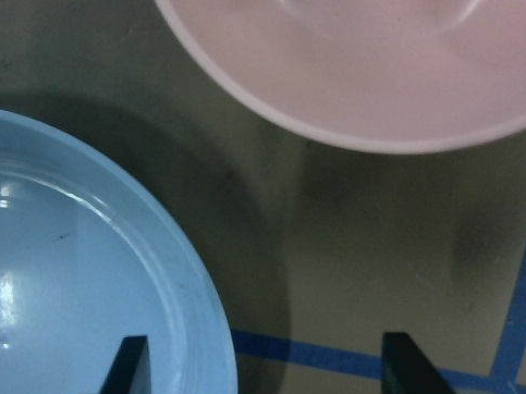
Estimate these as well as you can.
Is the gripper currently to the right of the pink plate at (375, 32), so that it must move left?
no
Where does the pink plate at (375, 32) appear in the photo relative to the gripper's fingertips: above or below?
above
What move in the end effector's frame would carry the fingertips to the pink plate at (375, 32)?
right 36 mm; up 104 mm; forward 13 mm
